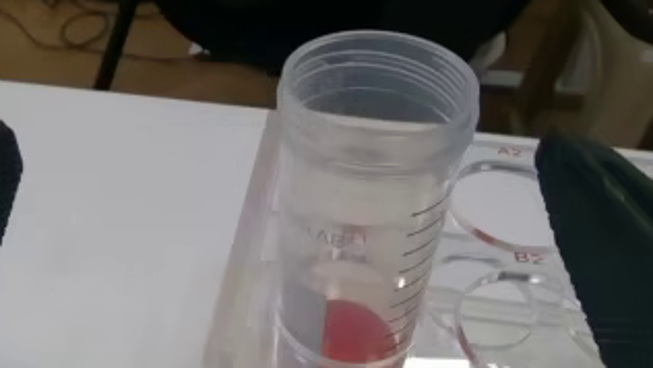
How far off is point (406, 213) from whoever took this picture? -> 10.7cm.
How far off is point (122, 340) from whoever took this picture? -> 20.6cm.
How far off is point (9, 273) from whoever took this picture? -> 22.0cm.
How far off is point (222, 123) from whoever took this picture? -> 29.2cm.
